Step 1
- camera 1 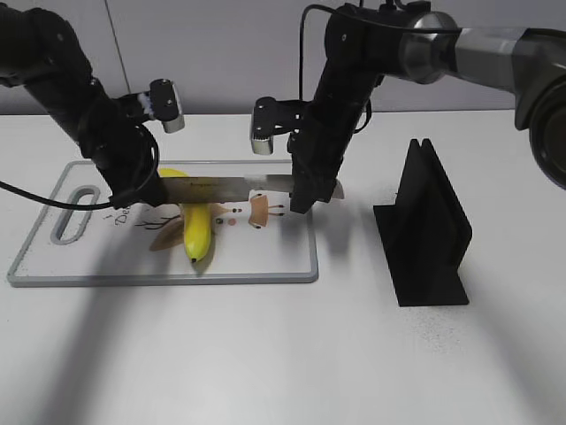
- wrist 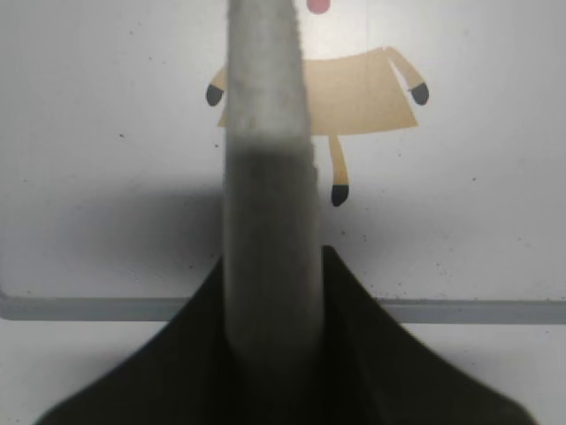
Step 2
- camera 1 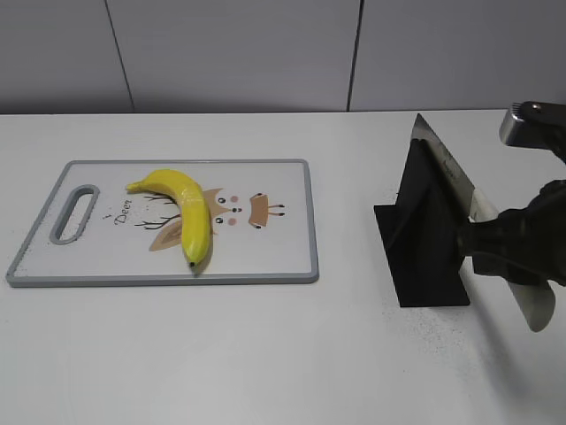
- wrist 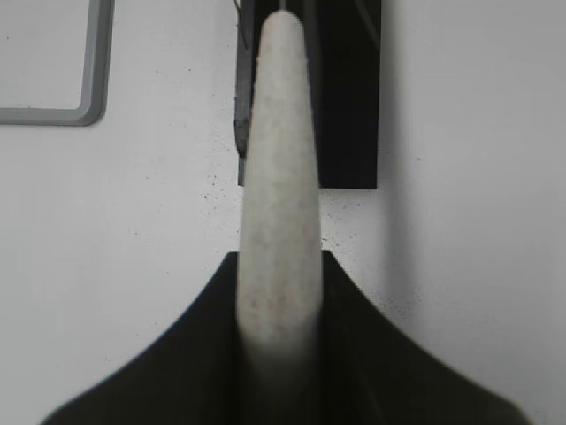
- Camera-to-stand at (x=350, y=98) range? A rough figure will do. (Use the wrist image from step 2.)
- The camera is 24 centimetres from the stand at (x=350, y=98).
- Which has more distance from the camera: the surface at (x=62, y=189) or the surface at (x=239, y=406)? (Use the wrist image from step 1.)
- My answer is the surface at (x=62, y=189).
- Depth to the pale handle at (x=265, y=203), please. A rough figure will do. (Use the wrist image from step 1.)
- Roughly 9 centimetres.
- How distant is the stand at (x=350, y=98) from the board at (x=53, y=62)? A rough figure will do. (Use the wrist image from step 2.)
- Somewhere around 18 centimetres.
